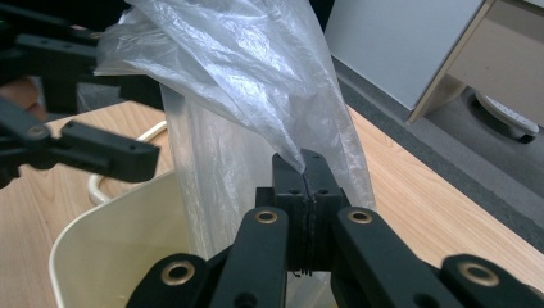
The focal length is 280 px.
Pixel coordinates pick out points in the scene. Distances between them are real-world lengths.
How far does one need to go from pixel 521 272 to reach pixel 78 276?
46.4 centimetres

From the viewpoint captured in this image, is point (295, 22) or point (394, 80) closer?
point (295, 22)

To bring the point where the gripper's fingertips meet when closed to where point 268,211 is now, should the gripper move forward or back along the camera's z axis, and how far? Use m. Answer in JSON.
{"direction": "back", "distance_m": 0.039}

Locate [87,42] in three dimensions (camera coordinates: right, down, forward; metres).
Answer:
(-0.107, -0.065, 0.162)

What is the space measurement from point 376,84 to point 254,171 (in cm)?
161.4

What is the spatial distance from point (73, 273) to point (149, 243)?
65mm

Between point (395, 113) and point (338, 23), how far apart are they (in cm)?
61.1

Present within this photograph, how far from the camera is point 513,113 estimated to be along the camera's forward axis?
1.531 meters

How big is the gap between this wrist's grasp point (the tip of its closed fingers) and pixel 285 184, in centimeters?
2.5

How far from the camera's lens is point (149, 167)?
0.482 ft

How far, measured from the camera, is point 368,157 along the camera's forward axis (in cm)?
43.9

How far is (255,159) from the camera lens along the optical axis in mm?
135

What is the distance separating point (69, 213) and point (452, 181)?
4.651 feet

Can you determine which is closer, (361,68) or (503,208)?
(503,208)

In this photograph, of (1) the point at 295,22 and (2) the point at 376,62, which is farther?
(2) the point at 376,62

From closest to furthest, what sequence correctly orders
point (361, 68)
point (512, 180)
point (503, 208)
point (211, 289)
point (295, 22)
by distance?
point (211, 289), point (295, 22), point (503, 208), point (512, 180), point (361, 68)

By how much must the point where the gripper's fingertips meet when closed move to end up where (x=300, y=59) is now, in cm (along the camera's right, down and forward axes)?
(0.5, -5.2, 2.3)

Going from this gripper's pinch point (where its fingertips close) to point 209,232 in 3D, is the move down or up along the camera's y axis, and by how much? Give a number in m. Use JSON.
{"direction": "down", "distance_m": 0.036}

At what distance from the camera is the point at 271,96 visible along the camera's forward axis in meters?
0.116

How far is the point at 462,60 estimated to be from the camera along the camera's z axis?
1231 millimetres

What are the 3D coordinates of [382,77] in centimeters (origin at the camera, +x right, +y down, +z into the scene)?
(61.4, -41.9, 153.0)

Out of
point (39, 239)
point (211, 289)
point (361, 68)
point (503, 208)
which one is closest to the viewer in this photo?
point (211, 289)

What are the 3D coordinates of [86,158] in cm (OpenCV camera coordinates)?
(-8.9, 0.2, 13.3)

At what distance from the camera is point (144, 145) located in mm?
146

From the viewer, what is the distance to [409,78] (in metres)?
1.415

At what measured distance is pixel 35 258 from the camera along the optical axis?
0.890ft

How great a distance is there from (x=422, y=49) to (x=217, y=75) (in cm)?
147.8
